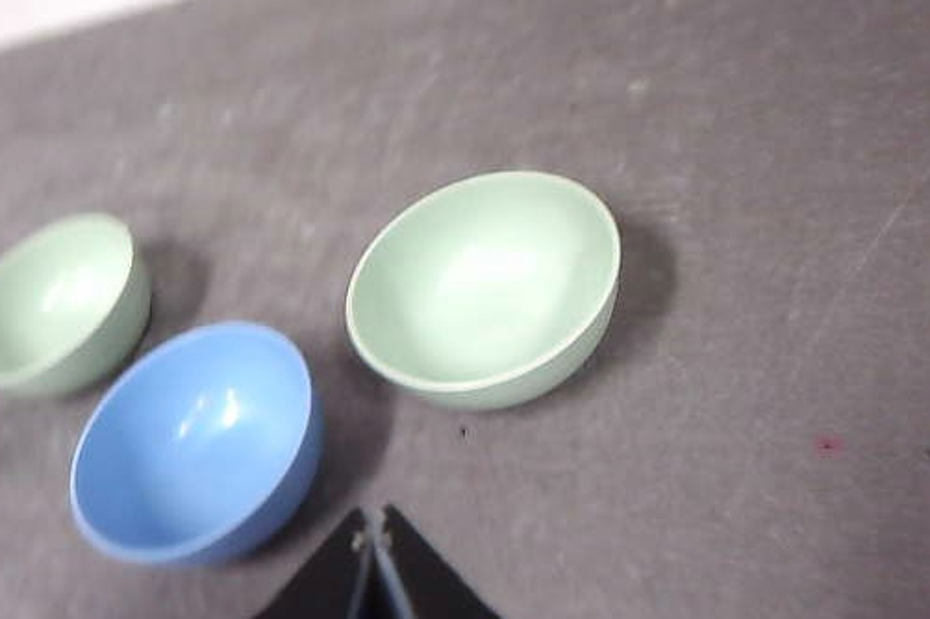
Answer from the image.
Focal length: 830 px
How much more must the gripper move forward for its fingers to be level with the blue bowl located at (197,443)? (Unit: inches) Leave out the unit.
12.2
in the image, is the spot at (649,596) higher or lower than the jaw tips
lower
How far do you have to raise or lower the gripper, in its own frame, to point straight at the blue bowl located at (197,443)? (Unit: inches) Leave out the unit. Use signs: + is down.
5.5
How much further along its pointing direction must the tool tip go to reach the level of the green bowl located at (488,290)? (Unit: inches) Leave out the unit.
12.8
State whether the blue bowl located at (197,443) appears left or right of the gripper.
left
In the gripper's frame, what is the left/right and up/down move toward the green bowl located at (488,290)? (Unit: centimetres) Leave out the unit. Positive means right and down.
(6.3, 5.3)
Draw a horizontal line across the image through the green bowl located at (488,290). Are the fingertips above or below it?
below
